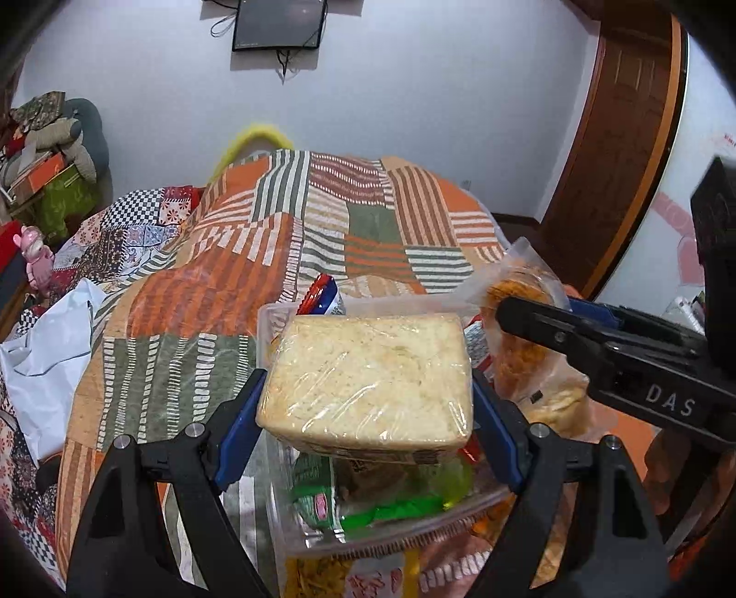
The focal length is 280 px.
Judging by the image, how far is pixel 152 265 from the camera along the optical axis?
384 millimetres

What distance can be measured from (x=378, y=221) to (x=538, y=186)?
202.2 cm

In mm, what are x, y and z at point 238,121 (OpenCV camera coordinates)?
(-637, -855, 1075)

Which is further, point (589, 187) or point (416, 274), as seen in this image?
point (589, 187)

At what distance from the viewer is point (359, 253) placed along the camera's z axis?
48.2 centimetres

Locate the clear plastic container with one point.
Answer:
(396, 538)

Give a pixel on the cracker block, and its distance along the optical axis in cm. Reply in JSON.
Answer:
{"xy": [366, 380], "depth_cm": 9.1}

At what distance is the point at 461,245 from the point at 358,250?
226 mm

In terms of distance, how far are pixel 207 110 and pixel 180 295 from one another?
1.29m

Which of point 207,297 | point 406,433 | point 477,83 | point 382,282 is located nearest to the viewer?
point 406,433

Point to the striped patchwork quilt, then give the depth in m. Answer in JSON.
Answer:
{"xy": [207, 295], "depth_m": 0.260}

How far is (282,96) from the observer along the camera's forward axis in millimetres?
1058

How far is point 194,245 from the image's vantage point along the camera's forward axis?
0.38 m

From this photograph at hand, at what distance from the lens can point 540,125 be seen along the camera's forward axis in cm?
144.8

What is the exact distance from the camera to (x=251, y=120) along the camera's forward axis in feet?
3.60

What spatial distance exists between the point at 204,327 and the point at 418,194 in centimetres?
54.5

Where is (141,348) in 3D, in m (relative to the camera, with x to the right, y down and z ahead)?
(-0.223, 0.051, 0.208)

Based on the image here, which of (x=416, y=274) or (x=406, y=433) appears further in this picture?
(x=416, y=274)

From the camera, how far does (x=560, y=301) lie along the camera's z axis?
0.413 ft

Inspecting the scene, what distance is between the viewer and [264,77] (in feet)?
3.15
